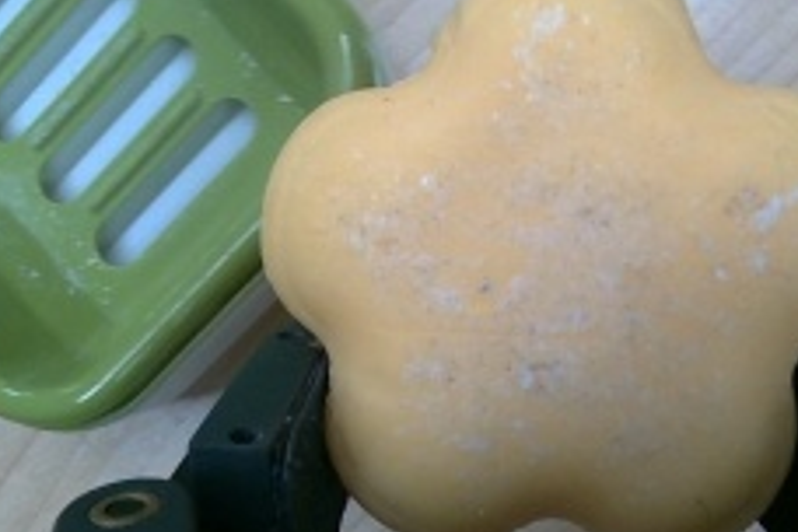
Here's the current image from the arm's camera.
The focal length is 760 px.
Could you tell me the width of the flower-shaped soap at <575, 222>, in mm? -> I'd say 61mm.
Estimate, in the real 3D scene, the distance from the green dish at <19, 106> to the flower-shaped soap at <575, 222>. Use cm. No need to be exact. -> Around 14cm, point to point.
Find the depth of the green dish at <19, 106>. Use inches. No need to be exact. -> It's roughly 6in from the lens.
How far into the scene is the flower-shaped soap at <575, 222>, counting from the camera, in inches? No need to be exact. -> Roughly 3in.
